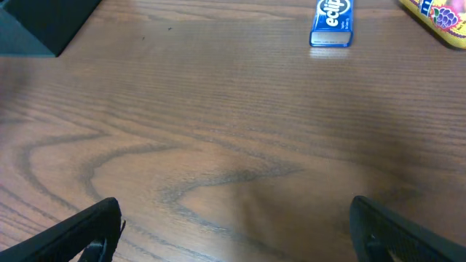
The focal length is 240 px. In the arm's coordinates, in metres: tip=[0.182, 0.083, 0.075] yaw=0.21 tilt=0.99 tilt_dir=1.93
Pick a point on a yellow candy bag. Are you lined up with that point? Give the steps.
Yellow candy bag: pixel (440, 13)
Going straight down, the gripper lands at: (257, 240)
Offset right in the image ≈ 0.170 m
Offset up in the image ≈ 0.172 m
Image right, in the arm's axes = (cos(yaw), sin(yaw)) = (cos(0.21), sin(0.21)) = (0.978, 0.208)
Image up, in the arm's axes = (-sin(yaw), cos(yaw)) = (-0.208, 0.978)
Move = offset right * image right + offset up * image up = 0.170 * (0.978, 0.208) + 0.172 * (-0.208, 0.978) = (0.130, 0.204) m
New position = tip + move = (0.182, 0.083) + (0.130, 0.204) = (0.312, 0.287) m
Length of the move = sqrt(0.130^2 + 0.204^2) = 0.242 m
Lined up (within 0.02 m)? 0.242 >= 0.02, so no
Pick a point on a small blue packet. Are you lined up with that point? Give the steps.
Small blue packet: pixel (332, 26)
Going straight down, the gripper lands at: (257, 240)
Offset right in the image ≈ 0.084 m
Offset up in the image ≈ 0.182 m
Image right, in the arm's axes = (cos(yaw), sin(yaw)) = (cos(0.21), sin(0.21)) = (0.978, 0.208)
Image up, in the arm's axes = (-sin(yaw), cos(yaw)) = (-0.208, 0.978)
Move = offset right * image right + offset up * image up = 0.084 * (0.978, 0.208) + 0.182 * (-0.208, 0.978) = (0.044, 0.195) m
New position = tip + move = (0.182, 0.083) + (0.044, 0.195) = (0.226, 0.278) m
Length of the move = sqrt(0.044^2 + 0.195^2) = 0.200 m
Lined up (within 0.02 m)? 0.200 >= 0.02, so no
